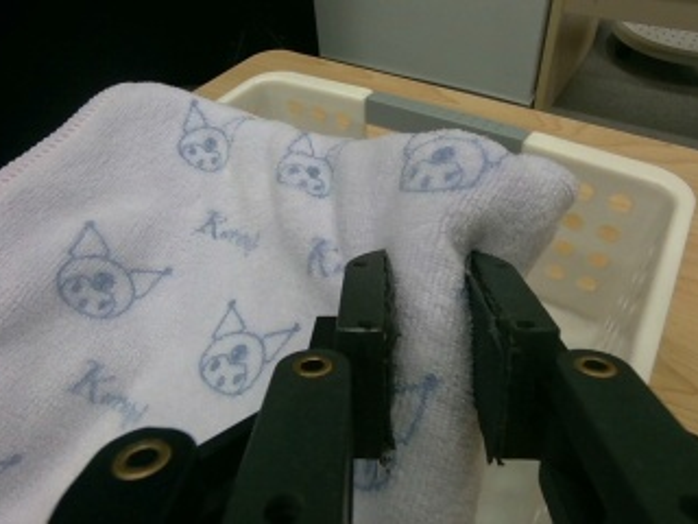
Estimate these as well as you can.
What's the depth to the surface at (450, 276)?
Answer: 9.0 centimetres
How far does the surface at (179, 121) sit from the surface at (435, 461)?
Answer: 14.2 centimetres
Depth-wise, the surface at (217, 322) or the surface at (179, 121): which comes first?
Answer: the surface at (217, 322)
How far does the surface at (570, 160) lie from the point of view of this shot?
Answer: 18.0 centimetres
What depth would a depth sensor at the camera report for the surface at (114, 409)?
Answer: 11.6 centimetres
